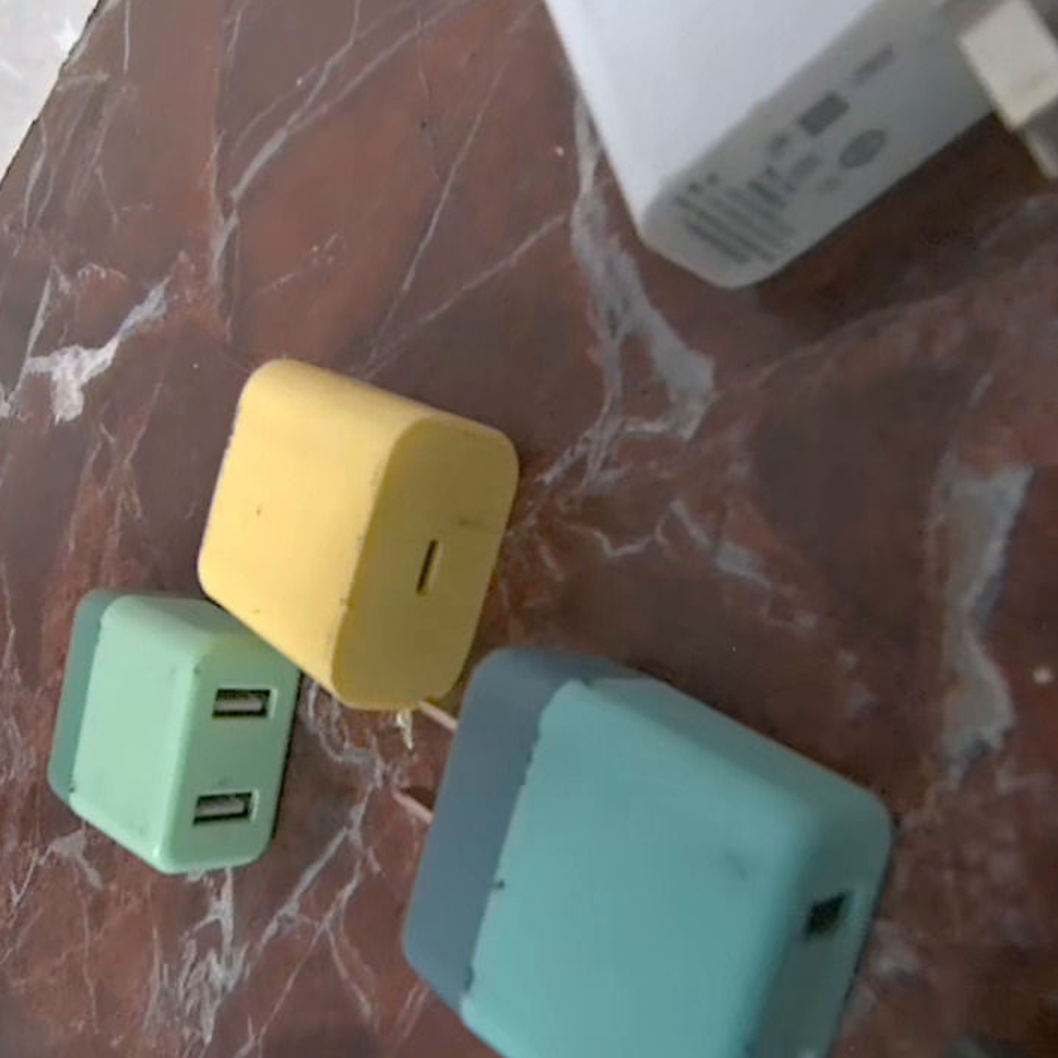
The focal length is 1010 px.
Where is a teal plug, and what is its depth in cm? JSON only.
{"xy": [651, 875], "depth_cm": 10.5}
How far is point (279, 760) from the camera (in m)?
0.191
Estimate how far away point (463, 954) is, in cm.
11.9
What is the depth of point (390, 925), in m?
0.168
